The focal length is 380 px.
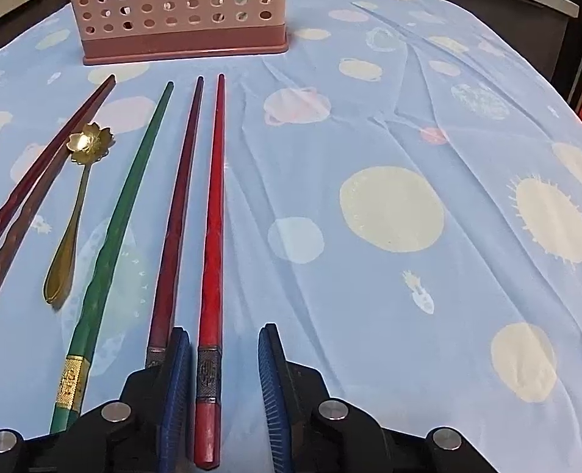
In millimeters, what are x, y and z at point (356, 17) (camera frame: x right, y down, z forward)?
(83, -244, 372)

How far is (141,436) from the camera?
67 mm

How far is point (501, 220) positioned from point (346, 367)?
11.8cm

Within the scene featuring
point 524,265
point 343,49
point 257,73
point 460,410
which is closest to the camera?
point 460,410

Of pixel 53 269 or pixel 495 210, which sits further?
pixel 495 210

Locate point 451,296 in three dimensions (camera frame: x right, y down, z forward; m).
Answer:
(0.067, 0.024, 0.145)

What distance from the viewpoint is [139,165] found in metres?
0.184

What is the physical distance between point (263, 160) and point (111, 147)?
90 millimetres

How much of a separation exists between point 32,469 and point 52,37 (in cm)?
47.8

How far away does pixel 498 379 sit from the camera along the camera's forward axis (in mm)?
121

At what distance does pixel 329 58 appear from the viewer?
28.4 centimetres

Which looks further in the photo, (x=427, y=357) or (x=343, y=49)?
(x=343, y=49)

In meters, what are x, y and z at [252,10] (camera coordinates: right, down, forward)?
(-0.024, -0.181, 0.264)

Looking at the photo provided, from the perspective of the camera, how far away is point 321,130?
0.212 m

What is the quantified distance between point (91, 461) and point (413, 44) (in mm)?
394

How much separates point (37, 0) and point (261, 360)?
89.4 cm

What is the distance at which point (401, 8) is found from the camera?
42.2 centimetres

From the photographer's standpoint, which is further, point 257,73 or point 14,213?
point 257,73

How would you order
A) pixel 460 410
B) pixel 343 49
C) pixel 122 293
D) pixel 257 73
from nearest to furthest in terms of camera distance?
pixel 460 410, pixel 122 293, pixel 257 73, pixel 343 49

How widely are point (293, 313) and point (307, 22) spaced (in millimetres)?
326

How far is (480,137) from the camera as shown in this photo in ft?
0.738

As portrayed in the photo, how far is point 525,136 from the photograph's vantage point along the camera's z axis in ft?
0.775

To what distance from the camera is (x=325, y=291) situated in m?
0.143
